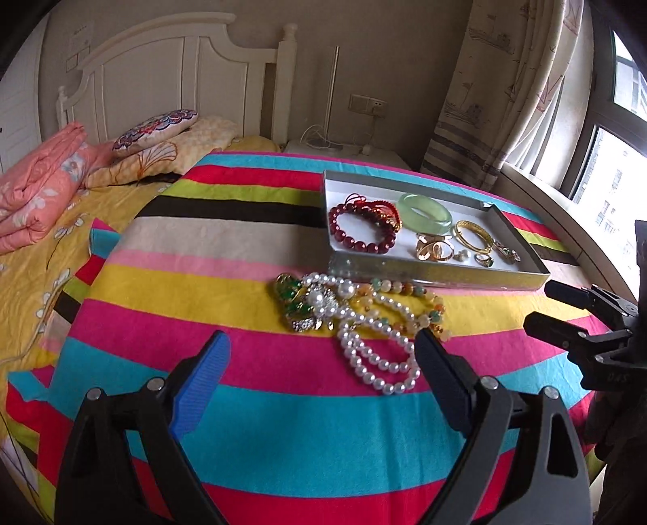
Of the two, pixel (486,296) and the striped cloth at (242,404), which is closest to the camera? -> the striped cloth at (242,404)
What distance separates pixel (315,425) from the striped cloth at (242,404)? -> 1.8 inches
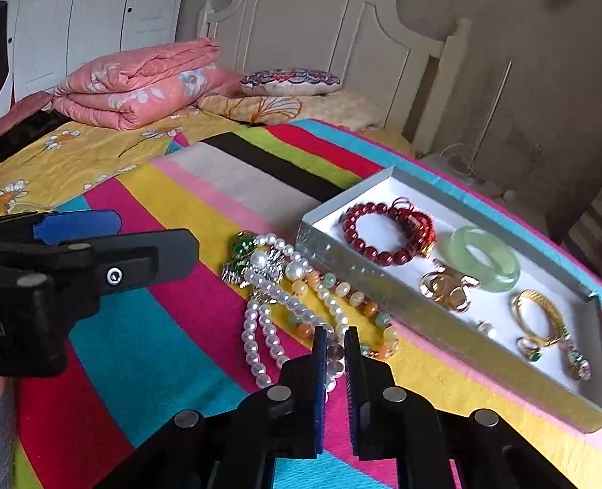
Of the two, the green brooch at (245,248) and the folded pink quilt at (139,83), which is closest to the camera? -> the green brooch
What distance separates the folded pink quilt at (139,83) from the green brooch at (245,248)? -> 36.8 inches
